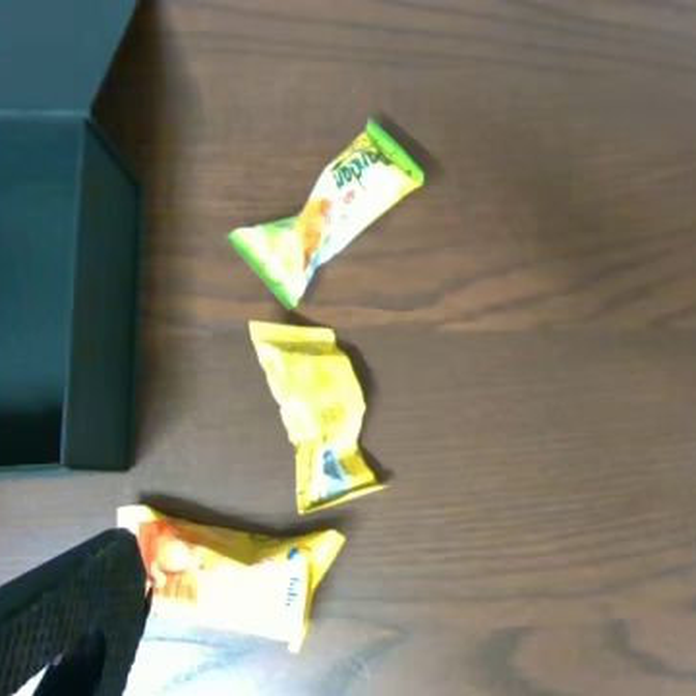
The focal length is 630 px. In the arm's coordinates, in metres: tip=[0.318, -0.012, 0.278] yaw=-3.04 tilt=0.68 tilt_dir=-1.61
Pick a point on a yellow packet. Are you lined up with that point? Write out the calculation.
Yellow packet: pixel (310, 370)
Where the gripper would land, going straight down: (384, 521)
Offset right in the picture ≈ -0.045 m
Offset up in the picture ≈ 0.083 m
Picture right, in the arm's axes = (cos(yaw), sin(yaw)) = (cos(-3.04), sin(-3.04)) = (-0.995, -0.101)
Picture up, in the arm's axes = (-sin(yaw), cos(yaw)) = (0.101, -0.995)
Move = offset right × picture right + offset up × picture up = -0.045 × (-0.995, -0.101) + 0.083 × (0.101, -0.995) = (0.053, -0.078) m
New position = tip + move = (0.318, -0.012) + (0.053, -0.078) = (0.371, -0.090) m
Distance to move = √(0.053² + (-0.078)²) = 0.094 m
Lined up (within 0.02 m)? 0.094 ≥ 0.02, so no
